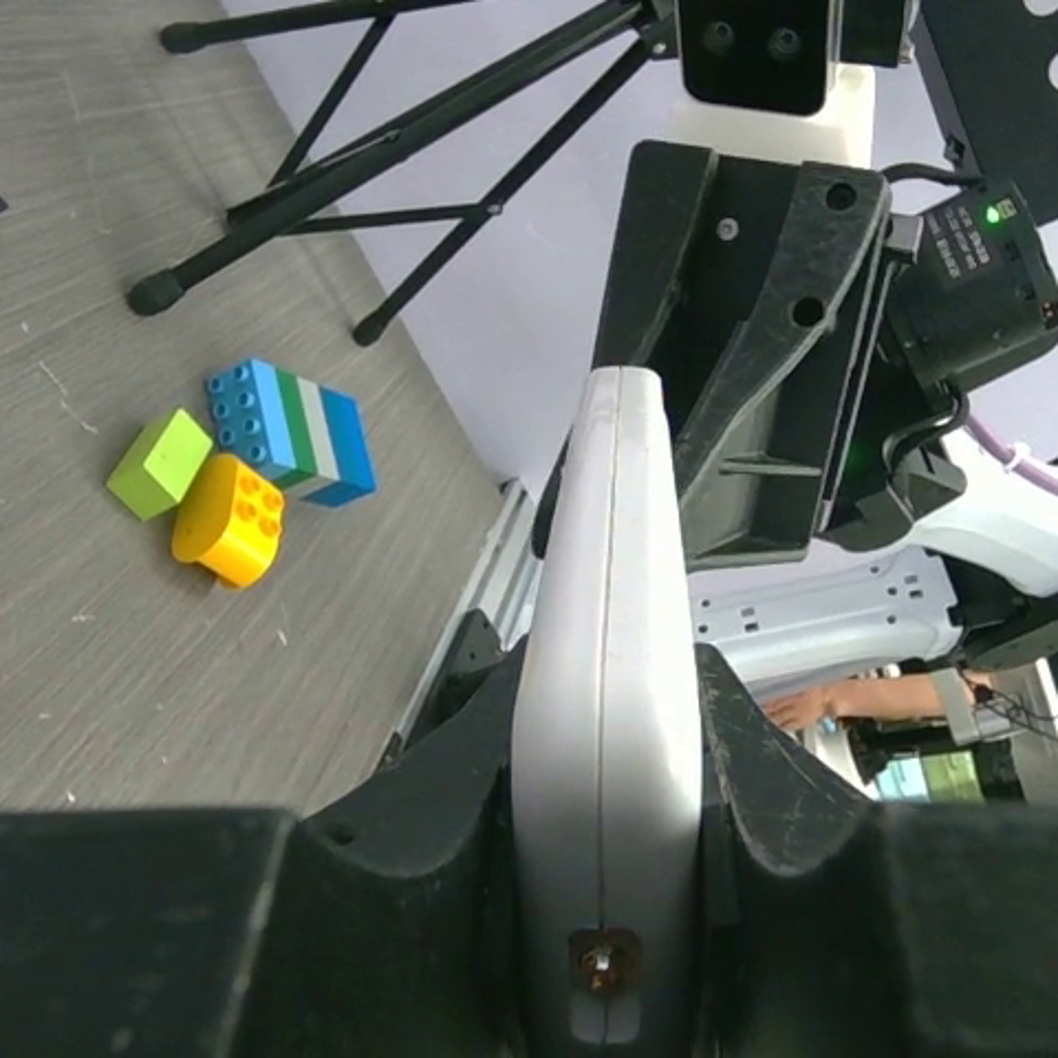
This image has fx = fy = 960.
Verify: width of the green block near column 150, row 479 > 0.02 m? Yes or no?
yes
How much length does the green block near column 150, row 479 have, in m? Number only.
0.054
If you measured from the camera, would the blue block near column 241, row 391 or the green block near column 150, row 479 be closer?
green block
